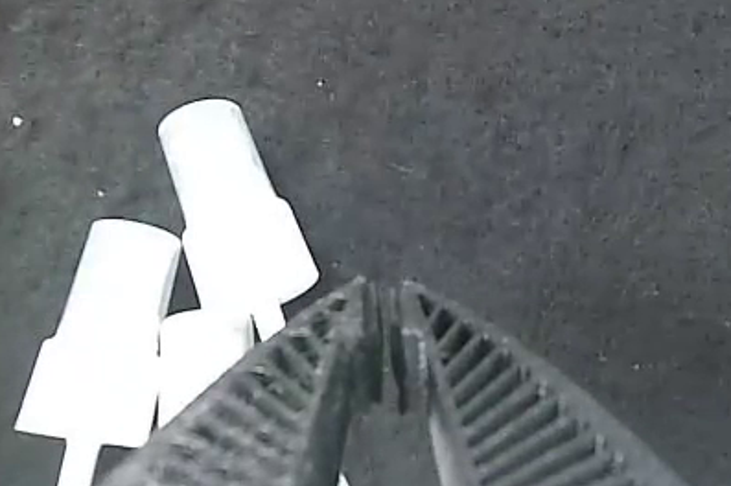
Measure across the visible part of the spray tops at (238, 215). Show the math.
Physical span ≈ 2.0 cm
Endpoints: (183, 234), (284, 200)
Span in the image = √((284 - 183)² + (234 - 200)²) = 107 px
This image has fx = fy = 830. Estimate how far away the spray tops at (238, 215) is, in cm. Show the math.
Depth = focal length · physical span / span in the image = 830 · 2.0 / 107 = 15.5 cm
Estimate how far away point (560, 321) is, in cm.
16.4
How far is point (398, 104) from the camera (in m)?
0.180
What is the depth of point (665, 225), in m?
0.170
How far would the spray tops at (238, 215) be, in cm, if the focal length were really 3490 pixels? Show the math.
Depth = focal length · physical span / span in the image = 3490 · 2.0 / 107 = 65.2 cm
